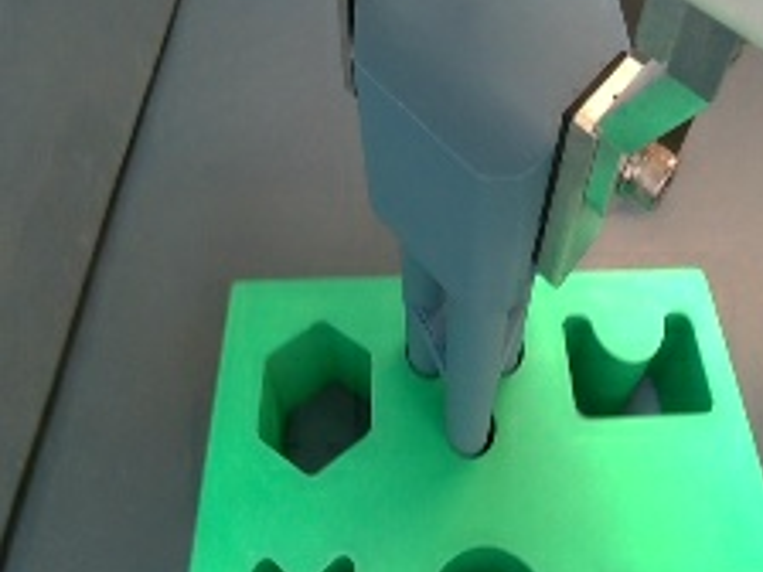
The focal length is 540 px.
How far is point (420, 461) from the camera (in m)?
0.219
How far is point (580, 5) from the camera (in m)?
0.139
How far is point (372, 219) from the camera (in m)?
0.332
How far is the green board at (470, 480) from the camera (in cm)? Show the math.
Actual size ≈ 22.7 cm
Endpoints: (206, 480), (761, 480)
Size in pixels = 761 - 206 = 555 px
Distance = focal length × actual size / size in pixels = 540 × 22.7 / 555 = 22.1 cm
